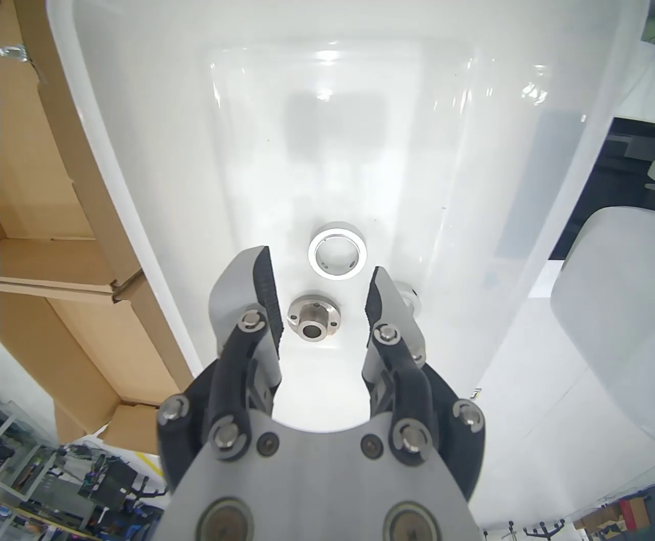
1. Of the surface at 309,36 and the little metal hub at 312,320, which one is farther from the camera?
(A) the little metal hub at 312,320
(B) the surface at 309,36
(A)
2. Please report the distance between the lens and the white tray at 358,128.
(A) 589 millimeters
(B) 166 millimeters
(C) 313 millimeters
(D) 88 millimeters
(B)
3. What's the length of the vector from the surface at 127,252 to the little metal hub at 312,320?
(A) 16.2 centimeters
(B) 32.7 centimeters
(A)
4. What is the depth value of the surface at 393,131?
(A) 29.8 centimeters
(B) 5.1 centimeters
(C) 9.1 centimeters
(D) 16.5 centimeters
(D)
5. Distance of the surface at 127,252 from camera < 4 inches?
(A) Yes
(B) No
(B)
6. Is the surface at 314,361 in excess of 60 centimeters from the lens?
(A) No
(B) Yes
(A)
